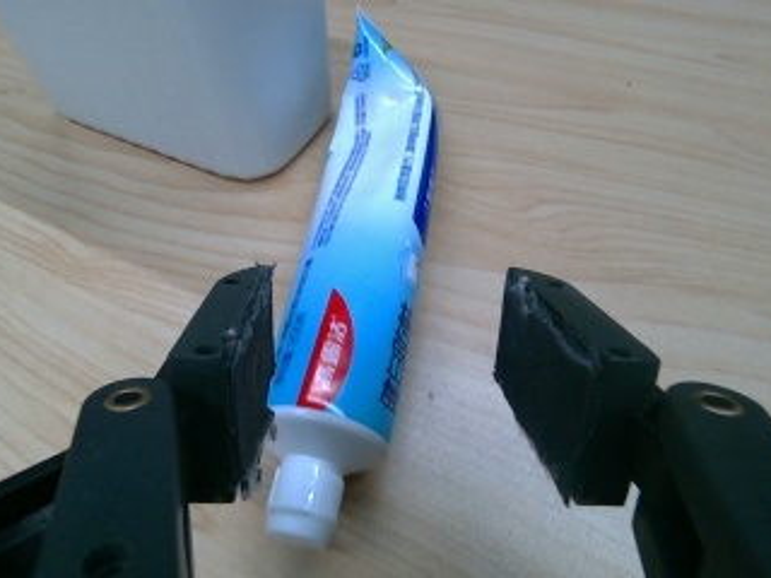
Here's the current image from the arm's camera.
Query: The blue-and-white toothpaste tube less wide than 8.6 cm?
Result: yes
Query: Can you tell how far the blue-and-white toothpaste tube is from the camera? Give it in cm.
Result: 12.9
